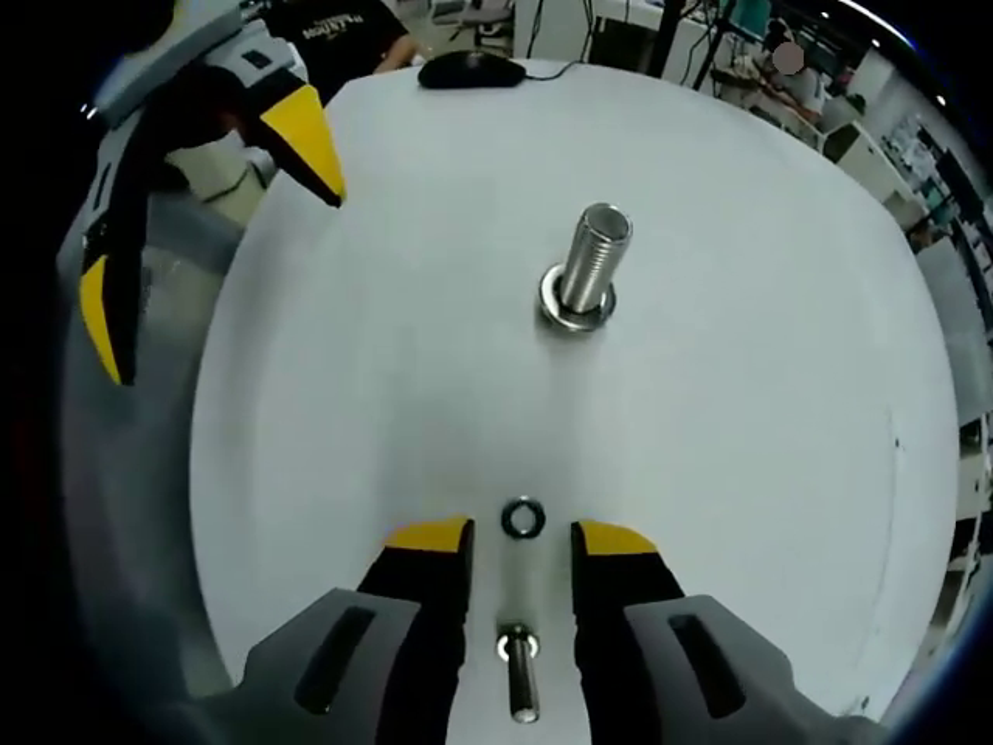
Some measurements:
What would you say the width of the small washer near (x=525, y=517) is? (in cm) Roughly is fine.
2 cm.
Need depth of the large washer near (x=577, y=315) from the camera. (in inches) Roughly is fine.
6 in.
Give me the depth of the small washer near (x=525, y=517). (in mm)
133 mm.
